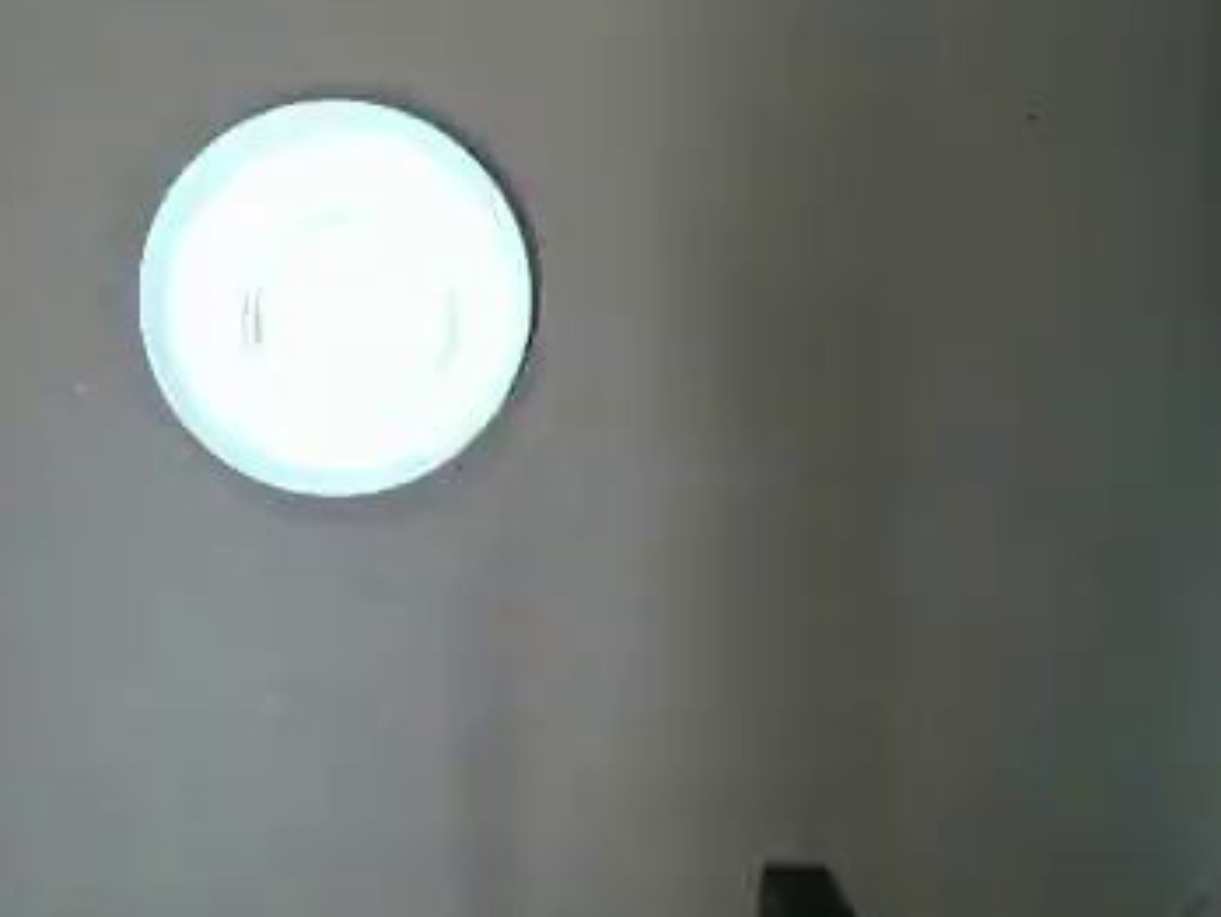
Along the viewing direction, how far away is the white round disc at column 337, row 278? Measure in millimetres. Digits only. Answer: 654
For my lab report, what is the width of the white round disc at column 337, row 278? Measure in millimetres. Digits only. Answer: 185
